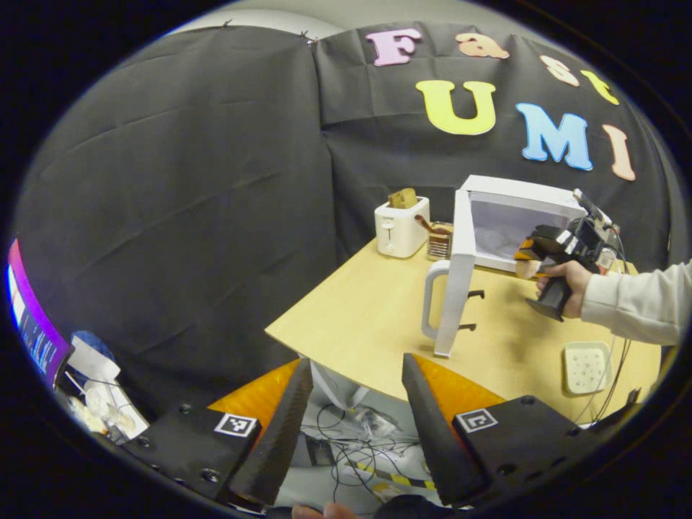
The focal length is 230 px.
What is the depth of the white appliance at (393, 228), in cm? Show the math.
Real size ≈ 16.2 cm
Opposite edges: (375, 230), (423, 226)
Apparent size = √((423 - 375)² + (230 - 226)²) = 48 px
Depth = focal length · real size / apparent size = 230 · 16.2 / 48 = 77.6 cm
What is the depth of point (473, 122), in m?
0.707
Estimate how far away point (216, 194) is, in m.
0.648
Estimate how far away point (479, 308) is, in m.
0.508
